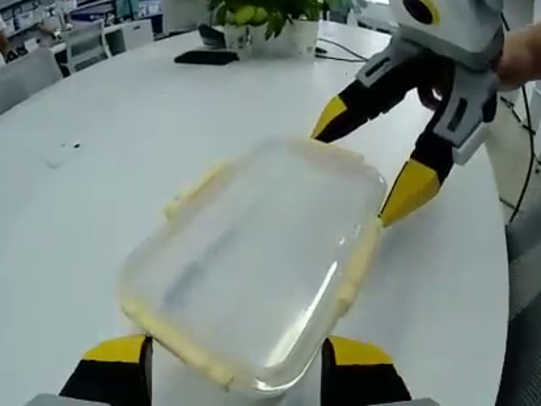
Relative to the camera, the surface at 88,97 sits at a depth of 504 mm.
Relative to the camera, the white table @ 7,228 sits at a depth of 220 mm.
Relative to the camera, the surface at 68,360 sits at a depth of 138 mm.
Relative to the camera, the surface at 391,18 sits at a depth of 2502 mm.
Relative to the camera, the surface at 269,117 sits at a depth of 399 mm.
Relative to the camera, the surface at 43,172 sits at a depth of 298 mm.
